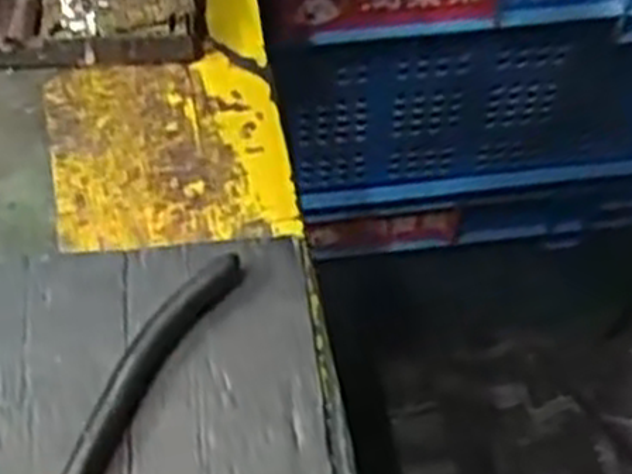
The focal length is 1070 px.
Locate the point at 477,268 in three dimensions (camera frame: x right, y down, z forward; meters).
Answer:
(0.157, 0.031, 1.046)

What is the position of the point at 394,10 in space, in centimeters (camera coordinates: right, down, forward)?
(5.3, -15.4, 73.8)

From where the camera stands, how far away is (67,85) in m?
0.43

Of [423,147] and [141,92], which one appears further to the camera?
[423,147]

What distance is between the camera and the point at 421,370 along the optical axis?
1.699 feet

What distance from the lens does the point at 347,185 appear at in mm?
922

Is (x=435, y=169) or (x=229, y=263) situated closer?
(x=229, y=263)

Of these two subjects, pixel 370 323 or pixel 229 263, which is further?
pixel 370 323

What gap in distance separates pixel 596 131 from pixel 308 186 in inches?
9.59

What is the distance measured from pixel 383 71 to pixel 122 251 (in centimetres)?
44.6

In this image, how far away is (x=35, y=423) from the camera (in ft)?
1.15

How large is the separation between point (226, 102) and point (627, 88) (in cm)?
52.3

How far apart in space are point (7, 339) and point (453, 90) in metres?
0.53

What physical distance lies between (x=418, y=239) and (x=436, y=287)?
0.292ft

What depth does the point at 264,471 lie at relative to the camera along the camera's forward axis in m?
0.34

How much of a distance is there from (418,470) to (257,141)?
6.80 inches

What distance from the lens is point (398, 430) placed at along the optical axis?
499 mm

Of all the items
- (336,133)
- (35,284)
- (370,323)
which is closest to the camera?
(35,284)

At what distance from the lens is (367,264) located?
3.333 feet

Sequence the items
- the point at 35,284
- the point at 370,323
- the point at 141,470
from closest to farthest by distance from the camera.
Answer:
the point at 141,470, the point at 35,284, the point at 370,323

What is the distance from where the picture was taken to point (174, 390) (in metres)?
0.35

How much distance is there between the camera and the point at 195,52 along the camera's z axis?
0.43 metres

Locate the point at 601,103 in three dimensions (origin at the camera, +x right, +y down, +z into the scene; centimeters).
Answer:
(22.9, -10.7, 87.1)
